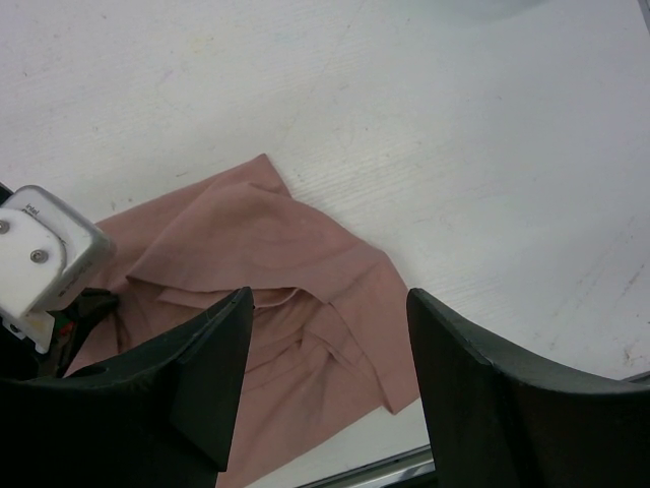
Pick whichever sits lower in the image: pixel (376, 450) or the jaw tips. pixel (376, 450)
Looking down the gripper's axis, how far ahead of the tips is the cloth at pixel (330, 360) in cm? 5.6 centimeters
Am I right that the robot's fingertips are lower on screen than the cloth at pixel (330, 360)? no
